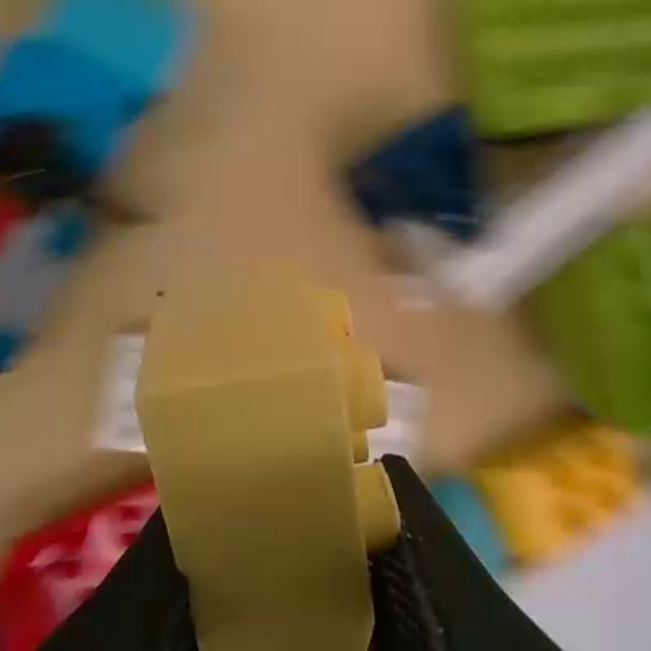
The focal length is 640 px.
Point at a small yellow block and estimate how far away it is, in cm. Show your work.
Pixel: (555, 488)
Edge pixels: (497, 521), (632, 454)
Size in pixels = sqrt((632 - 497)**2 + (521 - 454)**2) = 151 px
Physical size ~ 5.4 cm
Distance from the camera = focal length * physical size / size in pixels = 640 * 5.4 / 151 = 22.9 cm
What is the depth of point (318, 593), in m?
0.065
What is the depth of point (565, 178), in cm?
19.0
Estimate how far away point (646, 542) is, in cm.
25.5
